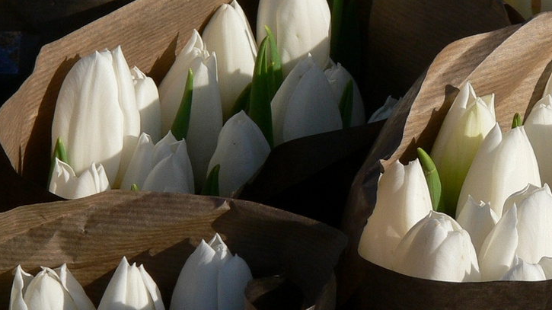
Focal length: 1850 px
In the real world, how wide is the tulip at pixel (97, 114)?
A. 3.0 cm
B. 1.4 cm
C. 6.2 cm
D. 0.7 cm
A
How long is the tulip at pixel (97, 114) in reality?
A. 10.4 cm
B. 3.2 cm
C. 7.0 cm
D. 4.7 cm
D
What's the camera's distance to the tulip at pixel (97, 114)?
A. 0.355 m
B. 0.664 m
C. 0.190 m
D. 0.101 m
B
